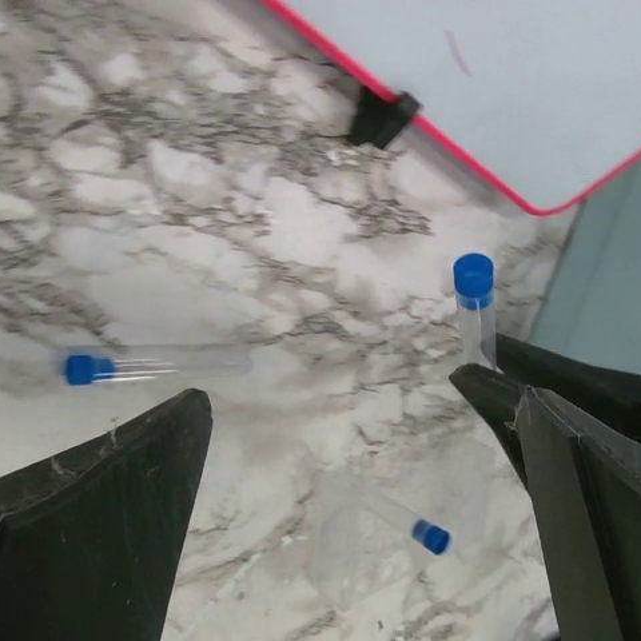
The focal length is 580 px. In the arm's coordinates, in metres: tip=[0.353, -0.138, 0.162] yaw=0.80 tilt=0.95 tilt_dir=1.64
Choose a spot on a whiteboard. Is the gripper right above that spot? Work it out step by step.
Whiteboard: at (553, 83)
Where the gripper would land: (141, 315)
Error right in the image ≈ 0.197 m
Error up in the image ≈ 0.112 m
Image right, in the arm's axes = (cos(yaw), sin(yaw)) = (cos(0.80), sin(0.80)) = (0.697, 0.717)
Image up, in the arm's axes = (-sin(yaw), cos(yaw)) = (-0.717, 0.697)
Move = error right × image right + error up × image up = 0.197 × (0.697, 0.717) + 0.112 × (-0.717, 0.697) = (0.057, 0.219) m
Target = tip + move = (0.353, -0.138) + (0.057, 0.219) = (0.410, 0.081) m
Distance to move = √(0.057² + 0.219²) = 0.226 m
Lined up (within 0.02 m)? 0.226 ≥ 0.02, so no
